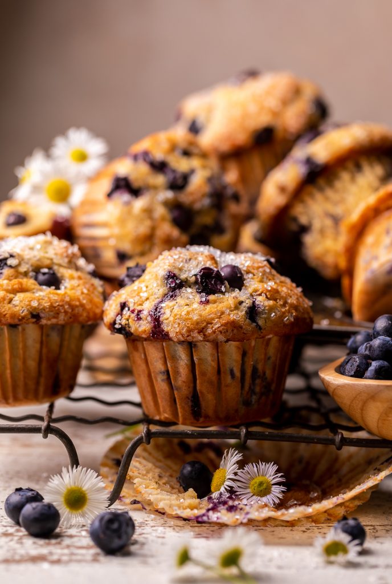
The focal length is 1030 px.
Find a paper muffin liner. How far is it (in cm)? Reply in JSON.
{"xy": [211, 378], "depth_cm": 37.4}
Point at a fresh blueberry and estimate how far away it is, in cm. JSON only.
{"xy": [112, 531], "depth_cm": 32.6}
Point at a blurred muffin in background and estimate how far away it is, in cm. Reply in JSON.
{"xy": [155, 205], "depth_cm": 47.4}
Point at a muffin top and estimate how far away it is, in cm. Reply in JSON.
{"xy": [207, 298], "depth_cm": 36.3}
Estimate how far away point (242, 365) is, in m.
0.376
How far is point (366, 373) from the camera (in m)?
0.352
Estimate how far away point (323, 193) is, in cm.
49.8
